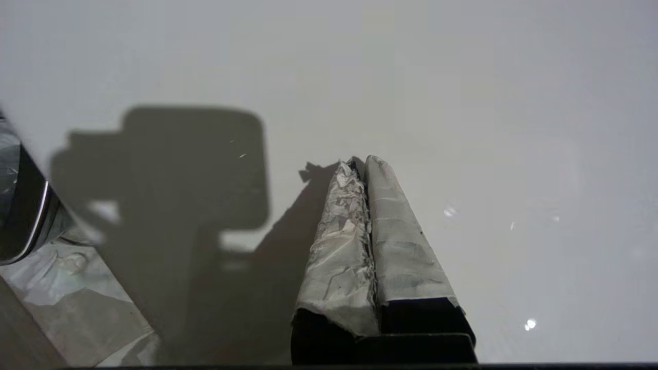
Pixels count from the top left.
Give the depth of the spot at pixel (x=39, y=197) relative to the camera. 31 cm.
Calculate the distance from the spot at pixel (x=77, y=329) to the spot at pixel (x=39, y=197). 40 cm.
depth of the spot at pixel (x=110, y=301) 61 cm.
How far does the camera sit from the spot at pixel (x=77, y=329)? 59 cm.
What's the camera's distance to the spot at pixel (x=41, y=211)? 32 cm.
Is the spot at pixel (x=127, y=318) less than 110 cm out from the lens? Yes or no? Yes.
